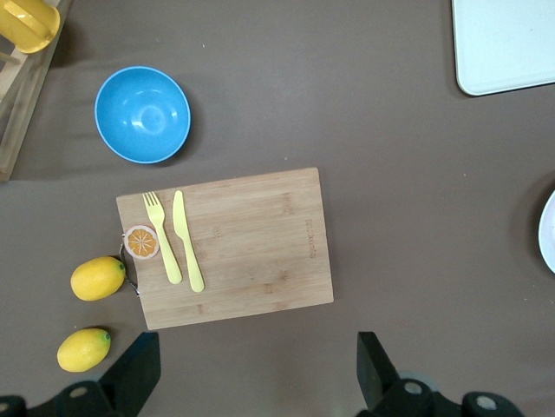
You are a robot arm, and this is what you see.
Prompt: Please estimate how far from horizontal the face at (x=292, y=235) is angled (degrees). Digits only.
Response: 0

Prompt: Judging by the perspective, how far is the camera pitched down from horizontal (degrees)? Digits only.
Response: 80

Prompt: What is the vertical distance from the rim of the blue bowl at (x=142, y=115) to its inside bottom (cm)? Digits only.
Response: 3.9

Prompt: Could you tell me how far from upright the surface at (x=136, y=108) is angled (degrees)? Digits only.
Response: 69

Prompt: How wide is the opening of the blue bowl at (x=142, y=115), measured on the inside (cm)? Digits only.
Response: 12.6

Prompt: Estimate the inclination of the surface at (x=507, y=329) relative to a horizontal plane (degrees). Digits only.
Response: 0

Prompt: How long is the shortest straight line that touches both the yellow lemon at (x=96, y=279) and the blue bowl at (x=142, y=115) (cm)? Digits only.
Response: 16.0

